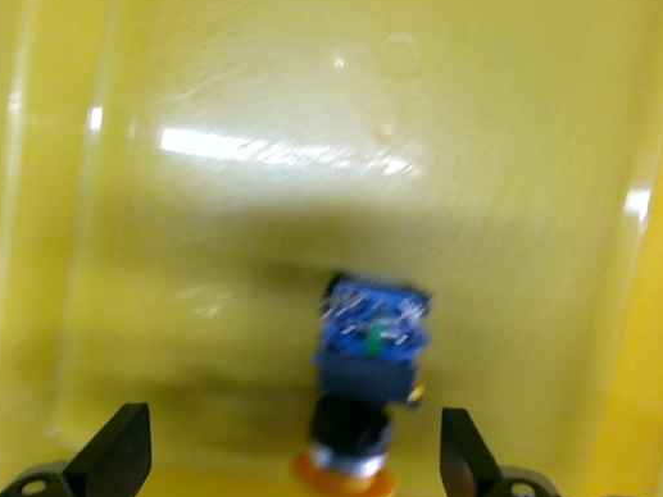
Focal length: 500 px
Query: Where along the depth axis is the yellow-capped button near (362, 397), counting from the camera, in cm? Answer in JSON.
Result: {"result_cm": 17.5}
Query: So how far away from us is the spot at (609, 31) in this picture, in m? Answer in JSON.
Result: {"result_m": 0.187}
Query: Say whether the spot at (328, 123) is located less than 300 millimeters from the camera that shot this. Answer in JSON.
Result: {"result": true}
